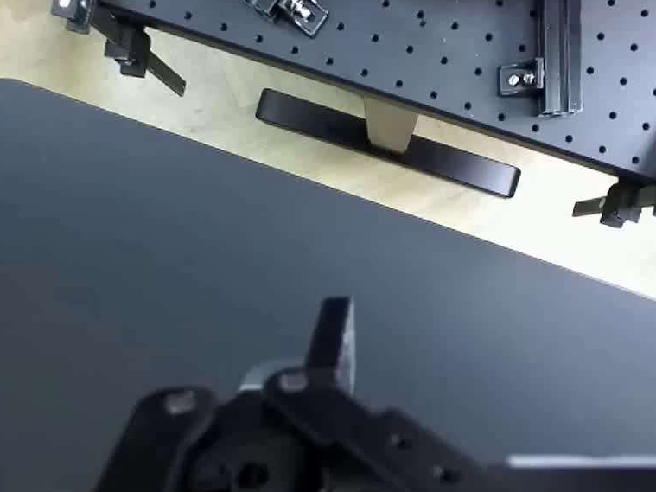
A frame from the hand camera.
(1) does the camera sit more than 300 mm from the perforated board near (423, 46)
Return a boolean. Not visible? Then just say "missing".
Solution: true
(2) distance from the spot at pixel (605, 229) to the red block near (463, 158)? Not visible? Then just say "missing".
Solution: missing
